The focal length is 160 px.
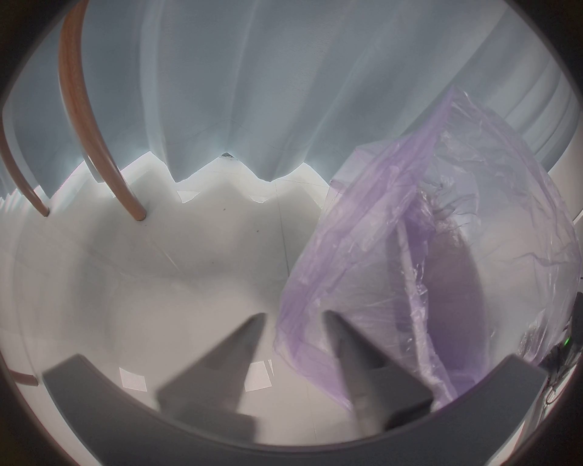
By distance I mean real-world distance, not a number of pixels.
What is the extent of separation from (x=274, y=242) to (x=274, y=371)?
9.05 inches

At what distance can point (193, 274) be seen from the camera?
0.230 m

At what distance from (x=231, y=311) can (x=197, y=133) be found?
308 mm

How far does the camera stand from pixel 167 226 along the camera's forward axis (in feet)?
0.805

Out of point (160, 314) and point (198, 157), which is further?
point (198, 157)

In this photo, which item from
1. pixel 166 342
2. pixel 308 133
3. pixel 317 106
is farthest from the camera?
pixel 308 133

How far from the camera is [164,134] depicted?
0.174 m

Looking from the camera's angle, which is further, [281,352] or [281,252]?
[281,252]

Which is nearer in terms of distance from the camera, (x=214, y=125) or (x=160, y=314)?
(x=160, y=314)

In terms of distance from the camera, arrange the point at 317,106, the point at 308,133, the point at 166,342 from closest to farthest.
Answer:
the point at 166,342
the point at 317,106
the point at 308,133

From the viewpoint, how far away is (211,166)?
1.128 ft

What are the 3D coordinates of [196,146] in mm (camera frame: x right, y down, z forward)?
(-175, -159, 238)

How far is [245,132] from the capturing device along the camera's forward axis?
0.265 m

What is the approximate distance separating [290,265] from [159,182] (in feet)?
1.119

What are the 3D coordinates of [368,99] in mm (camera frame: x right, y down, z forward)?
(152, -264, 231)

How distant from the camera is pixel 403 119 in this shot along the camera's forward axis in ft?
0.699

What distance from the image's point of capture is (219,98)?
0.203 meters

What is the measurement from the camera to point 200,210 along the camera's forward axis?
0.285 m

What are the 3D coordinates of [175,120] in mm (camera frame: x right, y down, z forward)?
(-177, -172, 170)

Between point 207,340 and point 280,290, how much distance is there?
0.481 ft

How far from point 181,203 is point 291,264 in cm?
25.6

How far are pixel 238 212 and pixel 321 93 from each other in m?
0.266

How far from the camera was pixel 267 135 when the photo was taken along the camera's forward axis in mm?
247
